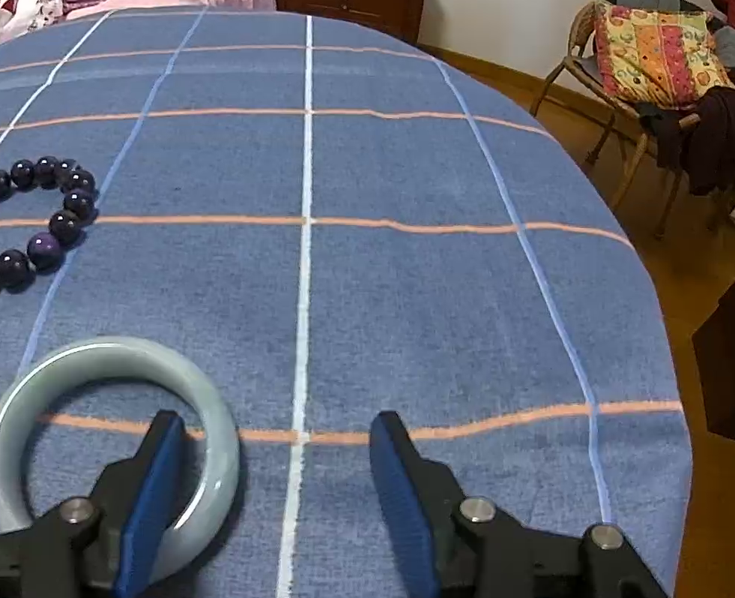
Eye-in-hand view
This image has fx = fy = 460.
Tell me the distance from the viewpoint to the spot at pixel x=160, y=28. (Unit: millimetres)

The spot at pixel x=160, y=28 sits about 294 millimetres away.

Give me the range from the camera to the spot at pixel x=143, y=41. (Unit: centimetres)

27.6 centimetres, roughly.

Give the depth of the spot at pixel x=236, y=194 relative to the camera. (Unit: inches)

About 7.2 inches.

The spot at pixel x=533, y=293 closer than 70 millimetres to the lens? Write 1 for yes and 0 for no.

0

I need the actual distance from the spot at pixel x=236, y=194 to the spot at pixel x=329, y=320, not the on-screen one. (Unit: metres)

Straight line: 0.074 metres.

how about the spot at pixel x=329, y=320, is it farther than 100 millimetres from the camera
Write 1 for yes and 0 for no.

1

